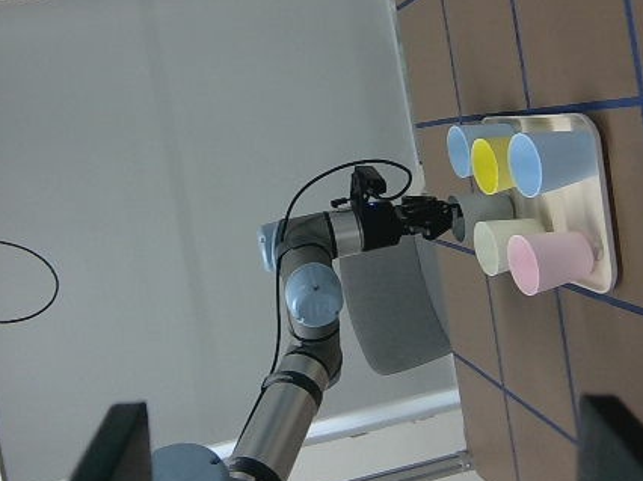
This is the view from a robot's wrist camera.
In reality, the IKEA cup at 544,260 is 0.065 m wide.
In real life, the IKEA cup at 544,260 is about 0.100 m long.
